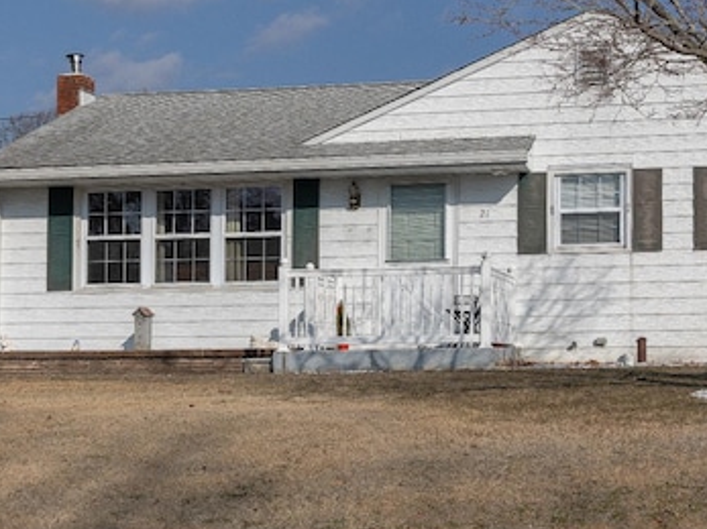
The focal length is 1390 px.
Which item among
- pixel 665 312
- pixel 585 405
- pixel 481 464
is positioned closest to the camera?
pixel 481 464

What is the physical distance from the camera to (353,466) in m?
7.70

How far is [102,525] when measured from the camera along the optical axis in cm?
692

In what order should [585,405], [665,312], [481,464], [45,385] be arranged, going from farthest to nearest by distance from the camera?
[665,312], [45,385], [585,405], [481,464]

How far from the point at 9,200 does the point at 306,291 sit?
5040mm

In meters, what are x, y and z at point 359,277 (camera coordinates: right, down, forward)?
(0.07, 0.15, 15.93)

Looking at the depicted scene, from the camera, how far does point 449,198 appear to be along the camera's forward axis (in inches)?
666

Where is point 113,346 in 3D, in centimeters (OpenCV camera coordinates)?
(-308, 106, 1797)

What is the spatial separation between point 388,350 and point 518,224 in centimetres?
257

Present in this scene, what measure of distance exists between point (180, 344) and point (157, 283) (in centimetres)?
86

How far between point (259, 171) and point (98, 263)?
2.61 m

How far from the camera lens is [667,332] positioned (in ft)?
53.7

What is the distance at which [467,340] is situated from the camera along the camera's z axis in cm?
1532

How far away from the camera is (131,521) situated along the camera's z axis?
695 centimetres

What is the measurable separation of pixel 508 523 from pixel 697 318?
1043 centimetres

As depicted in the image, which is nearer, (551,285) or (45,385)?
(45,385)

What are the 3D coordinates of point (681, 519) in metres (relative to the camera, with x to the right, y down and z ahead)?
(1.48, 1.16, 6.24)

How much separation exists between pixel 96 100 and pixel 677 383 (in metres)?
12.1

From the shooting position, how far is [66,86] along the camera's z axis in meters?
21.6

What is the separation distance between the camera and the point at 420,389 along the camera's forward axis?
12.2 m

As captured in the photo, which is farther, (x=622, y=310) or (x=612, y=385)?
(x=622, y=310)

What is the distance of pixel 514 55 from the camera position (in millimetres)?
16957

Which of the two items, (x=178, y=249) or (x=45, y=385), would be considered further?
(x=178, y=249)
